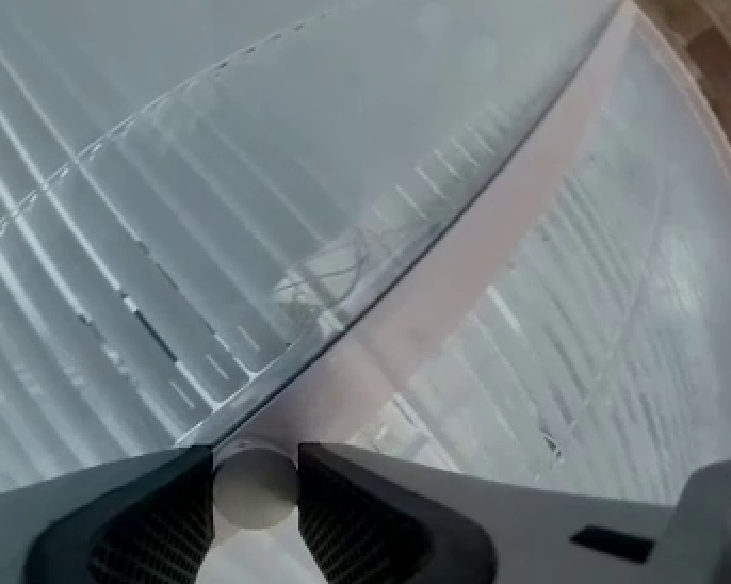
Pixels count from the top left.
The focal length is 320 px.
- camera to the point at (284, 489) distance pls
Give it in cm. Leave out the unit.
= 9.5
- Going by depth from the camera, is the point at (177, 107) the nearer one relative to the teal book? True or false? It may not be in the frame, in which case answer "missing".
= missing
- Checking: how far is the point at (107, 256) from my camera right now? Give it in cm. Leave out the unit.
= 11.2
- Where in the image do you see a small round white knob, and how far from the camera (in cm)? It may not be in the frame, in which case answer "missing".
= (256, 499), 9.0 cm
